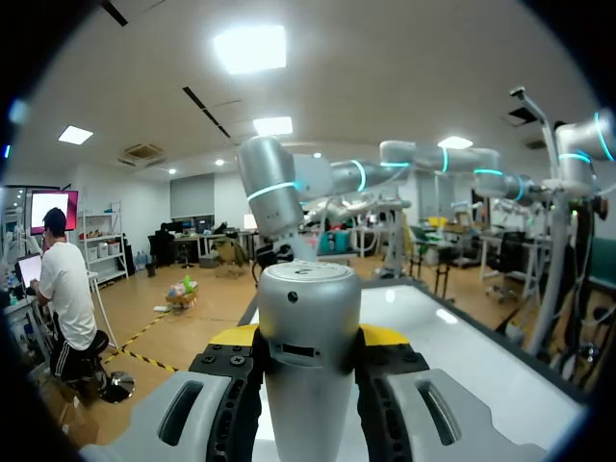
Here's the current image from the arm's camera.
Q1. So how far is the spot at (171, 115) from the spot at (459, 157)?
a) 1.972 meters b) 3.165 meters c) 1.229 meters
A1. b

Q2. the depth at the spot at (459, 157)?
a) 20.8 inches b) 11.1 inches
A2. a

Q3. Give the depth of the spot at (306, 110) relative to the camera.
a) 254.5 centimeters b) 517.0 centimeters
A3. a

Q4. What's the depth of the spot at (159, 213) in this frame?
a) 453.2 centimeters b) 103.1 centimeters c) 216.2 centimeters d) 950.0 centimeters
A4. a

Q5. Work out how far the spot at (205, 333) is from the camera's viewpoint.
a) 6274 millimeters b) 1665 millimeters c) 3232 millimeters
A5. b

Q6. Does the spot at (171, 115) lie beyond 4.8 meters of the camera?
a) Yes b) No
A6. b

